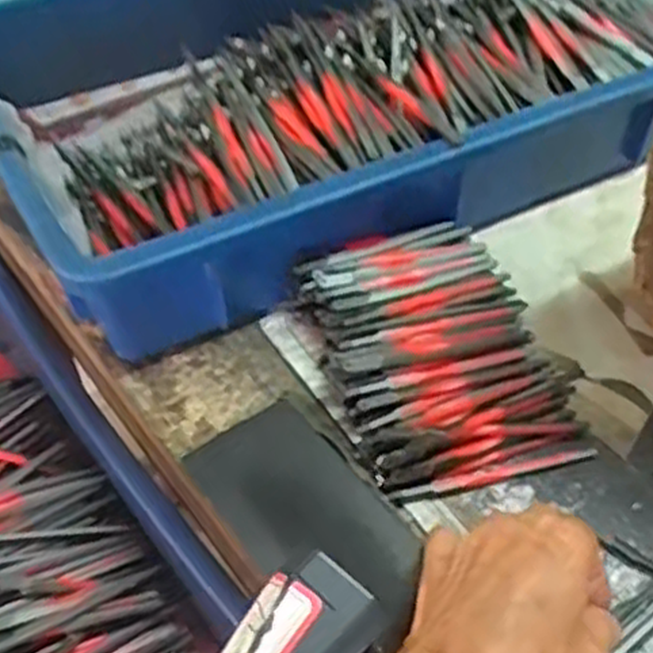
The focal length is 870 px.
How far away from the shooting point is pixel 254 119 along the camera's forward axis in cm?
46.6

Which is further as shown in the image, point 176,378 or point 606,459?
point 176,378

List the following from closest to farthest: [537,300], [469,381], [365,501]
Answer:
[365,501] < [469,381] < [537,300]

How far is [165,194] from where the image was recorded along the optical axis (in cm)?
46.6

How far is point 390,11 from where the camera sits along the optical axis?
50.4 centimetres

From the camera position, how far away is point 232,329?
1.534 ft

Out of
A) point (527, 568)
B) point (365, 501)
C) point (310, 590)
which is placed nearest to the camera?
point (310, 590)

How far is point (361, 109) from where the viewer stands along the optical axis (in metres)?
0.468

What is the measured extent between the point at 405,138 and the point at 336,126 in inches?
1.44

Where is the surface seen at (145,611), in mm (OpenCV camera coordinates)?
(-92, 145, 440)

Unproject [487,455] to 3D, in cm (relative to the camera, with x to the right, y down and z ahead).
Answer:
(7.5, 6.0, 39.9)

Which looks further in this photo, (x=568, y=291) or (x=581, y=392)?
(x=568, y=291)

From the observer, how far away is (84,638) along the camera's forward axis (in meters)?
0.422

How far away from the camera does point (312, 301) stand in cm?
45.4

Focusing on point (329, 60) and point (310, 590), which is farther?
point (329, 60)

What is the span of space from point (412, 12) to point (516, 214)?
0.129 metres

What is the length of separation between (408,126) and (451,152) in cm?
3.5

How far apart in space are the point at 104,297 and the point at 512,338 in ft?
0.662

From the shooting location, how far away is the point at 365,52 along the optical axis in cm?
49.8

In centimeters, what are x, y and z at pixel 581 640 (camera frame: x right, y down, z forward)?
(8.6, 10.6, 28.2)

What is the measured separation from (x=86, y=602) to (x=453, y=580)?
21.6cm

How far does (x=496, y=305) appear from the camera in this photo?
460mm

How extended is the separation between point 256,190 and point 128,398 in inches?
4.86
